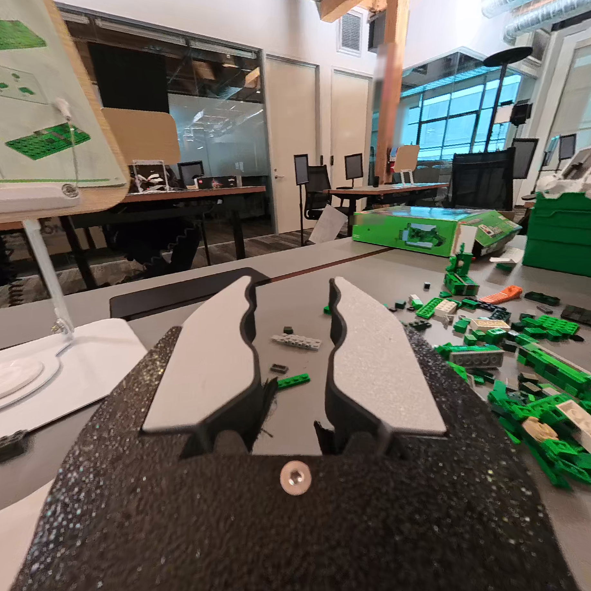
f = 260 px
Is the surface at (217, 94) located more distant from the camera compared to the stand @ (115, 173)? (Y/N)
Y
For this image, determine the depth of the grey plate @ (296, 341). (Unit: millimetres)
280 millimetres
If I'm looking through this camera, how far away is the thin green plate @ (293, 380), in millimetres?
231 millimetres
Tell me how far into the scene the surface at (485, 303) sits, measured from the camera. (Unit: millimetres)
352 millimetres
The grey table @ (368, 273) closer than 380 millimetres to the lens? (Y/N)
N
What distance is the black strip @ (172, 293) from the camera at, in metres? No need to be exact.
0.44 metres
